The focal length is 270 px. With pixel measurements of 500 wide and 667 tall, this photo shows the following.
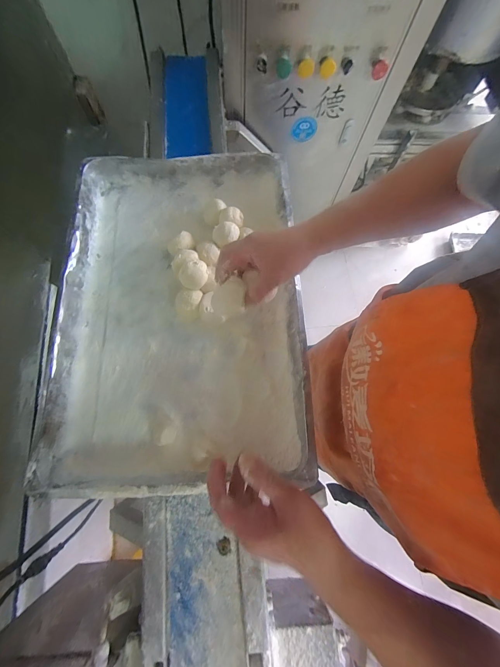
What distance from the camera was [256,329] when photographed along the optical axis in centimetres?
47.9

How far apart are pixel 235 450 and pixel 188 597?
207 mm

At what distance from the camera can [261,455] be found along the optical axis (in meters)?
0.404

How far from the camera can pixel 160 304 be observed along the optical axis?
19.41 inches

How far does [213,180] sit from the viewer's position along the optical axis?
563mm

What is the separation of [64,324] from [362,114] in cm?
99.6

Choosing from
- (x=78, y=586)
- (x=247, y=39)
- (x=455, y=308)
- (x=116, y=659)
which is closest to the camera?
(x=455, y=308)

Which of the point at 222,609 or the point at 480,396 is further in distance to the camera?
the point at 222,609

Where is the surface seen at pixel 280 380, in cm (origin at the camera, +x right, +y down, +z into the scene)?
(4.9, 7.7, 44.5)

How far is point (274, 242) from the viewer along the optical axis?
33.3 centimetres

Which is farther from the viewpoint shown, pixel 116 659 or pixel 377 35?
pixel 377 35

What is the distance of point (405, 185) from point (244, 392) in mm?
355

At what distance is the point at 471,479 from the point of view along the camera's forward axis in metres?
0.178

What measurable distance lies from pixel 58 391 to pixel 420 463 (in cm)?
46.5

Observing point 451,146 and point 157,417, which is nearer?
point 451,146

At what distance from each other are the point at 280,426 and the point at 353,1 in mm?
898

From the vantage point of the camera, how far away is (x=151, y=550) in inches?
15.38

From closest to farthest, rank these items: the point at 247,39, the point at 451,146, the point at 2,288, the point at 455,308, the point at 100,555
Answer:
the point at 455,308
the point at 451,146
the point at 247,39
the point at 100,555
the point at 2,288

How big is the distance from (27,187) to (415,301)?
147.9cm

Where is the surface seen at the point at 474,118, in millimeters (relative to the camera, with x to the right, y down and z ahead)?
(956, -915, 1156)

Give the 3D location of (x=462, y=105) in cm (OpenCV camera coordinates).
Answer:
(89.4, -95.7, 113.8)

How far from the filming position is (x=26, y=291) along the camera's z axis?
3.901 ft

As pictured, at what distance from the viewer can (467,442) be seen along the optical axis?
18.0 centimetres
